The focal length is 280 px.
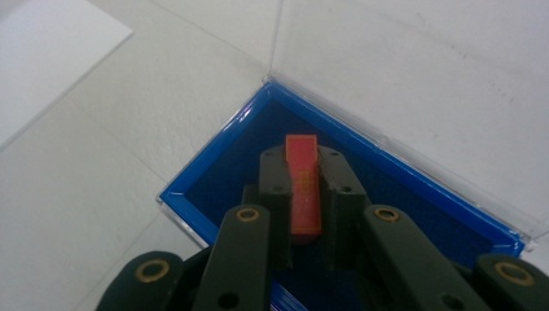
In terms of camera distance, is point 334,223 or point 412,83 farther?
point 412,83

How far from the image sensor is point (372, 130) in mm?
153

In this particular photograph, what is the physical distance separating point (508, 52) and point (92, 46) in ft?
0.878

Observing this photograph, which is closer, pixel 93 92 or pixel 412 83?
pixel 412 83

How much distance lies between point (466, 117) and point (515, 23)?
0.075 metres

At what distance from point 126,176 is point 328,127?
0.114m

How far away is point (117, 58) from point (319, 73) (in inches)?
5.39

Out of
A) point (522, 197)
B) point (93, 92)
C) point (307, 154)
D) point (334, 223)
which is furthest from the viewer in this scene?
point (93, 92)

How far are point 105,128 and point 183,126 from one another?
49mm

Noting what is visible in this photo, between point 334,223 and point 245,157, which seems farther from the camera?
point 245,157

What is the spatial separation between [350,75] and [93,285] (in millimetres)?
176

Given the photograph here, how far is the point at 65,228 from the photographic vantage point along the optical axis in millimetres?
149

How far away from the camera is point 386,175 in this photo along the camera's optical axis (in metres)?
0.127

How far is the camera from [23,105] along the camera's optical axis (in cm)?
18.4

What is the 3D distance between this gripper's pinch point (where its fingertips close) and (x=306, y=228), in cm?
2.9

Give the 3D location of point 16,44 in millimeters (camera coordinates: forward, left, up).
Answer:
(207, 190, 81)

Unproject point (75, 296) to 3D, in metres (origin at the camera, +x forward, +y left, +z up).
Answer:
(0.136, 0.096, -0.068)

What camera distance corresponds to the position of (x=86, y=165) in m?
0.162

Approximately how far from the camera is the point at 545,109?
14.7 cm

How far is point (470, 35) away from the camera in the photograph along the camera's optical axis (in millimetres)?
169

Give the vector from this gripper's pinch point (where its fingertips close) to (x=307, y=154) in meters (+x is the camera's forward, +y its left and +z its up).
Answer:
(-0.012, -0.003, 0.007)

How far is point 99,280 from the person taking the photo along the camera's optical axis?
13.7 centimetres

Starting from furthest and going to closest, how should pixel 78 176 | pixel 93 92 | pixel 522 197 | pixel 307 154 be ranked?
pixel 93 92 → pixel 78 176 → pixel 522 197 → pixel 307 154

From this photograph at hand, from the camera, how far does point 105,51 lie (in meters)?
0.195

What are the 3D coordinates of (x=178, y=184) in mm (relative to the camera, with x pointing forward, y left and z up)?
(133, 45, -14)

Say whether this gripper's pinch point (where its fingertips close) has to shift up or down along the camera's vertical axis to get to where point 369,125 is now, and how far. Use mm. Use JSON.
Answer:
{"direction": "up", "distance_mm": 23}

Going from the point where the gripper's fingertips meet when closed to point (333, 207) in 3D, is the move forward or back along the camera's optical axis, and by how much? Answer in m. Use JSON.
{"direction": "back", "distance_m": 0.036}
